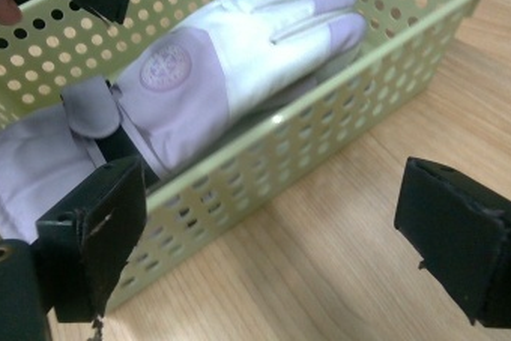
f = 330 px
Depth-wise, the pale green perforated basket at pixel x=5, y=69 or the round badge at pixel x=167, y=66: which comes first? the round badge
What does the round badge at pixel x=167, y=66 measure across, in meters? ~0.029 meters
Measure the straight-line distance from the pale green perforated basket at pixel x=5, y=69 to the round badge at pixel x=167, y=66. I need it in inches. ~6.2 inches
